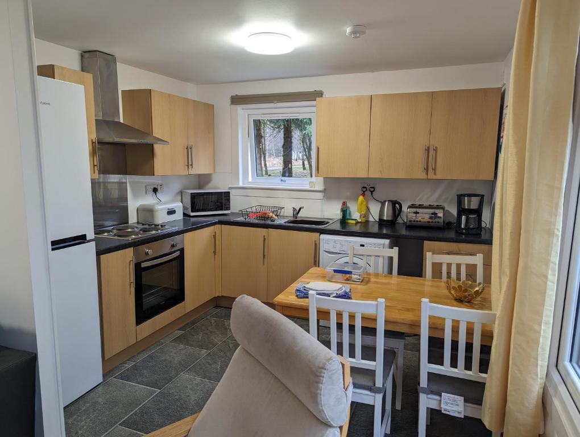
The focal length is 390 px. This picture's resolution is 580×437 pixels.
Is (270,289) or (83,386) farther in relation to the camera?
(270,289)

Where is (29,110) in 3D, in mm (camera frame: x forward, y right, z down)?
(1711, -1130, -470)

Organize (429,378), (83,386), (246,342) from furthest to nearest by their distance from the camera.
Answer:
(83,386)
(429,378)
(246,342)

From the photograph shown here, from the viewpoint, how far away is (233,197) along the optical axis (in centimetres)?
466

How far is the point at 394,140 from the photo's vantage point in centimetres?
355

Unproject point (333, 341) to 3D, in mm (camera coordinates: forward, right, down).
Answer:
(1890, 209, 588)

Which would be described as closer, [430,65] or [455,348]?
[455,348]

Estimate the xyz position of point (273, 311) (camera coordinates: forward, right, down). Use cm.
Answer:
(146, -6, 34)

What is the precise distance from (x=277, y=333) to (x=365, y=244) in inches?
86.2

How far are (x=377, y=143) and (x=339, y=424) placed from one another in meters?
2.86

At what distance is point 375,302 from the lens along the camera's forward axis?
171cm

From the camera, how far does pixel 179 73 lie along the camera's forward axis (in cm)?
404

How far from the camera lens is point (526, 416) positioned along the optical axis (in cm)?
148

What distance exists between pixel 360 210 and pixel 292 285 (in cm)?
173

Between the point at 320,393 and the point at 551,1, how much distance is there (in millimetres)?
1468

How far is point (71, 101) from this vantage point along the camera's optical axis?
91.7 inches

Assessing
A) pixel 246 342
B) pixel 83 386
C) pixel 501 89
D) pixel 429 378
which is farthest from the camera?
pixel 501 89

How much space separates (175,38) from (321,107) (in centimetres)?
146

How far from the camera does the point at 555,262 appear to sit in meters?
1.40

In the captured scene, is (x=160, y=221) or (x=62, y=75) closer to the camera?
(x=62, y=75)

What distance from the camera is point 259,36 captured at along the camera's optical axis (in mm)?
2740

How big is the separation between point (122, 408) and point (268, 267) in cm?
177

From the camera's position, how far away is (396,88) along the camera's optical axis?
3.84 m
